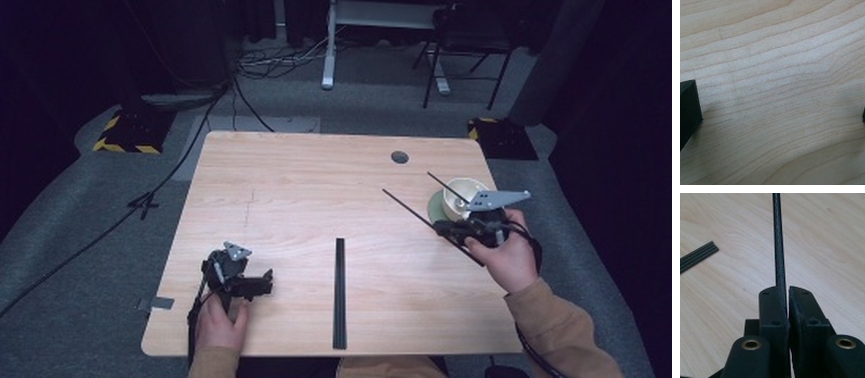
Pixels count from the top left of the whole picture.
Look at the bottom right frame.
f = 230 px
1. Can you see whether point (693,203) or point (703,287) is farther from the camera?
Point (693,203) is deeper.
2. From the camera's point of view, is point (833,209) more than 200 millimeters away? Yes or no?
yes
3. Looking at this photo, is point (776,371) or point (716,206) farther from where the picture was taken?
Point (716,206) is farther.
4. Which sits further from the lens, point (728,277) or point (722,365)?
point (728,277)
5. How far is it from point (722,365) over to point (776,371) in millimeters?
Somewhere around 169 millimeters.
